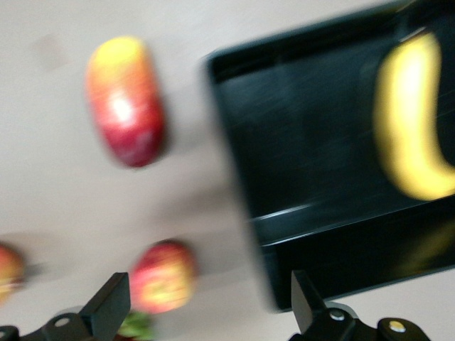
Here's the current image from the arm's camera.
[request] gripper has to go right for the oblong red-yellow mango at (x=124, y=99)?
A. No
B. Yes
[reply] A. No
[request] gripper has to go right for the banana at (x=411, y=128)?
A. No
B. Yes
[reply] B. Yes
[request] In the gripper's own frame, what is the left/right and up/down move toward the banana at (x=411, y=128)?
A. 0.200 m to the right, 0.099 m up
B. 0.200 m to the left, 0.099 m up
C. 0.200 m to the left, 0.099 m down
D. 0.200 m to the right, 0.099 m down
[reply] A. 0.200 m to the right, 0.099 m up
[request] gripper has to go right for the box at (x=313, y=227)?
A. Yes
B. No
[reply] A. Yes
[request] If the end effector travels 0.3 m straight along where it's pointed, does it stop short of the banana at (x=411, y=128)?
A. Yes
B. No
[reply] B. No
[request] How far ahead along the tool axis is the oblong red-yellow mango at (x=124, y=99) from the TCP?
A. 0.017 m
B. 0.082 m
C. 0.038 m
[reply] B. 0.082 m
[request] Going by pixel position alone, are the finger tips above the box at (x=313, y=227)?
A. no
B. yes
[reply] A. no
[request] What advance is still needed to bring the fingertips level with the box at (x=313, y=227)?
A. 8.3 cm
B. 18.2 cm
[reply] B. 18.2 cm
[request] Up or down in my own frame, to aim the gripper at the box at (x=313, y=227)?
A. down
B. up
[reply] A. down
